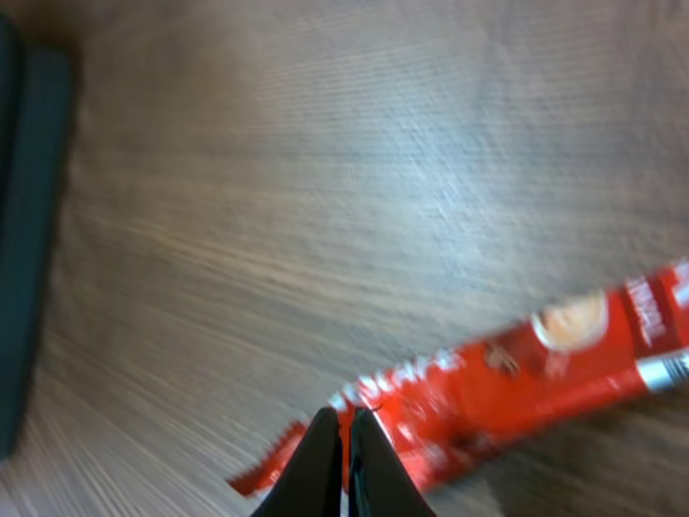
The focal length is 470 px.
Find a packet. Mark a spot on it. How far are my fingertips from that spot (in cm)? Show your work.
Where the fingertips would meet: pixel (343, 429), depth ≈ 9.5 cm
Packet: pixel (609, 346), depth ≈ 8.5 cm
Ahead = object depth - fingertip depth = 8.5 - 9.5 = -1.0 cm
Right of the fingertips ≈ 4.9 cm
Down from the fingertips ≈ -1.9 cm
Total distance = sqrt(ahead^2 + right^2 + down^2) = sqrt((-1.0)^2 + 4.9^2 + (-1.9)^2) = 5.3 cm
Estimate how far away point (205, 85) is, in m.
0.207
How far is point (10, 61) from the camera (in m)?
0.287
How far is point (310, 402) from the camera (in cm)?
15.2
